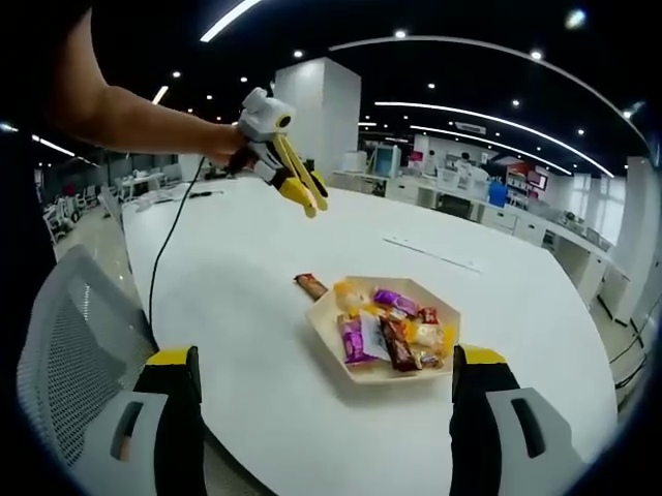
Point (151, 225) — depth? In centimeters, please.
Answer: 62.2 cm
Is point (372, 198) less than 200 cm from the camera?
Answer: yes
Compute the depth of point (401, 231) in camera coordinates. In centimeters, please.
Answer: 67.6 cm
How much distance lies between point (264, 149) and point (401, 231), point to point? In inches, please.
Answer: 20.3 in
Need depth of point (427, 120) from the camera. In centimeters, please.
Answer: 474.4 cm
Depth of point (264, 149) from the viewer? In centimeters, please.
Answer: 29.6 cm
